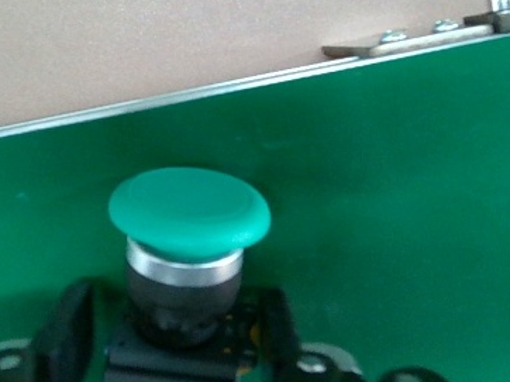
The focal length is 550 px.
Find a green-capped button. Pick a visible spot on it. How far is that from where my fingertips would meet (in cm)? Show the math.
Where the fingertips would meet: pixel (179, 318), depth: about 16.4 cm
Green-capped button: pixel (190, 214), depth: about 12.8 cm
Ahead = object depth - fingertip depth = 12.8 - 16.4 = -3.6 cm
Right of the fingertips: about 0.5 cm
Down from the fingertips: about -3.7 cm
Distance = sqrt(ahead^2 + right^2 + down^2) = sqrt((-3.6)^2 + 0.5^2 + (-3.7)^2) = 5.2 cm
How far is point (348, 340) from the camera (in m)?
0.156
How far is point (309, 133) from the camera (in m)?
0.147
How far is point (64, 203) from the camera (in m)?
0.153
